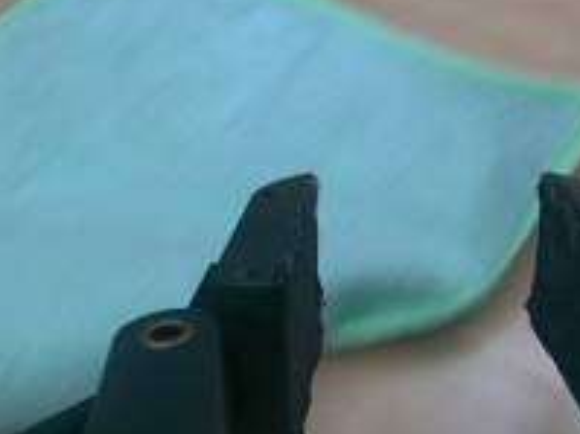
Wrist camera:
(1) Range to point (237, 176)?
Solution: 0.196 m.
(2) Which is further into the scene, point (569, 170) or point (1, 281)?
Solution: Point (1, 281).
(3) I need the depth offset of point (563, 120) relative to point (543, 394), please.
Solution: 0.036 m.
